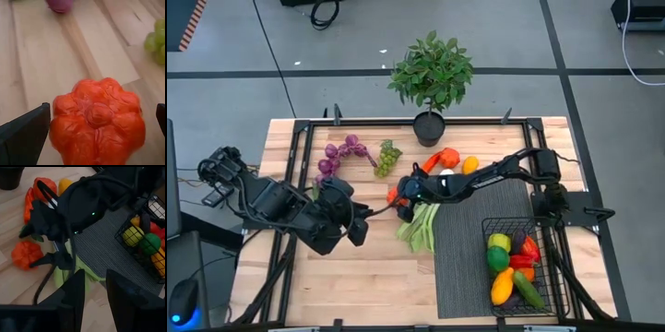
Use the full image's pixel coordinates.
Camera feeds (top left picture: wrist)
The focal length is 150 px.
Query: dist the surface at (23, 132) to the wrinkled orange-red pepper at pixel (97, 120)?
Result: 4.8 cm
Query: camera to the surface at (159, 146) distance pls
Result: 13.8 cm
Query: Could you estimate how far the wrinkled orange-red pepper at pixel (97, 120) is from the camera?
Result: 10.0 cm
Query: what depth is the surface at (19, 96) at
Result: 17.9 cm
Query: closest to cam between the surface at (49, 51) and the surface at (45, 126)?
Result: the surface at (45, 126)
